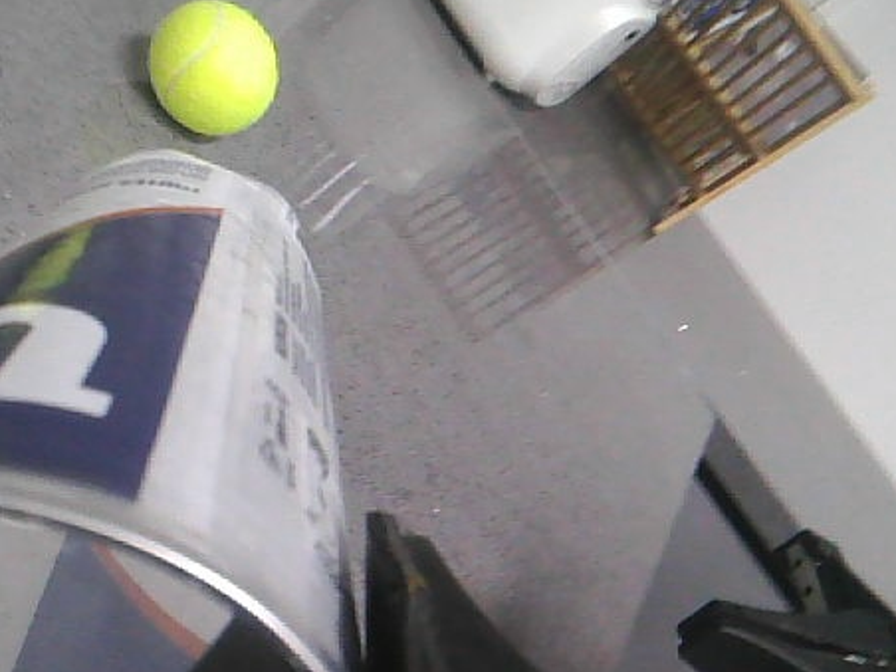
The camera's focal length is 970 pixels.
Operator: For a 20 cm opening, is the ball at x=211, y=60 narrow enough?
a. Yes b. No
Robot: a
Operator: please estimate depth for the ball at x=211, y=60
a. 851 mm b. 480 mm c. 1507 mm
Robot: b
